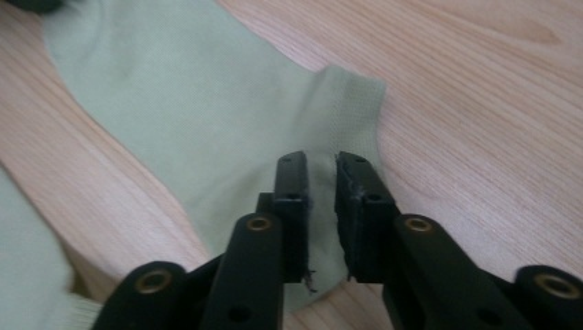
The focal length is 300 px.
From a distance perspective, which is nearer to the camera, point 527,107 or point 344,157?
point 344,157

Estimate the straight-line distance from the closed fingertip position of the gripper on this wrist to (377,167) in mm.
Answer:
30

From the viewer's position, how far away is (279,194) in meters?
0.078

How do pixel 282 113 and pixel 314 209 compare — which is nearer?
pixel 314 209

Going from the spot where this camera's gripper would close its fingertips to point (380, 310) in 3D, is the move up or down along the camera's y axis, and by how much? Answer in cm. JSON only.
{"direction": "down", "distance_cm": 4.7}

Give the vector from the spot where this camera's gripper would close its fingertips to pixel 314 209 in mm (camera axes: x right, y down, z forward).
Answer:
(-1, 8, -13)

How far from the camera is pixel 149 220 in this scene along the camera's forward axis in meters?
0.122

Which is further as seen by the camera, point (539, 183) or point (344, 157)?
point (539, 183)

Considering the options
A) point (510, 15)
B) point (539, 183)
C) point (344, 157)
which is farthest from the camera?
point (510, 15)

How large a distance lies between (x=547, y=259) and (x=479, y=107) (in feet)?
0.213

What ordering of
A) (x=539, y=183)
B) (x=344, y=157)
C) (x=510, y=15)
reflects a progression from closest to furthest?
(x=344, y=157), (x=539, y=183), (x=510, y=15)

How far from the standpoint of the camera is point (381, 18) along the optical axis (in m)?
0.143

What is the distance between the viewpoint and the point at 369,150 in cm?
12.3

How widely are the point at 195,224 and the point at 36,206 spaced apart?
0.229ft

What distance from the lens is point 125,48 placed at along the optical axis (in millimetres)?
144

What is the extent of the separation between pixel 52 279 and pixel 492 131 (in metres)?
0.188

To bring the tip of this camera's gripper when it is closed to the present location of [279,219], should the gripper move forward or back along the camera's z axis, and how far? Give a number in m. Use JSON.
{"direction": "back", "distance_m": 0.038}

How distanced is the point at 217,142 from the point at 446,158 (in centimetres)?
9.7

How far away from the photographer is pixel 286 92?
134 millimetres

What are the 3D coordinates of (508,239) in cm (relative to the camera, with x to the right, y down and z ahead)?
(8.4, 2.9, 11.5)

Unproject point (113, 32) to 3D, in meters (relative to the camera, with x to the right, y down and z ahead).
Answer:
(-0.088, -0.065, 0.146)

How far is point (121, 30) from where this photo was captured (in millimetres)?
146

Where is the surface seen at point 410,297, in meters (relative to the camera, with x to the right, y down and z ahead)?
(0.025, 0.028, 0.063)

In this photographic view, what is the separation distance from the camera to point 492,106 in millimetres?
130

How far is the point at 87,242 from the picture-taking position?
12.1 cm

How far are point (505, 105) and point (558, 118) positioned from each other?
0.022 metres
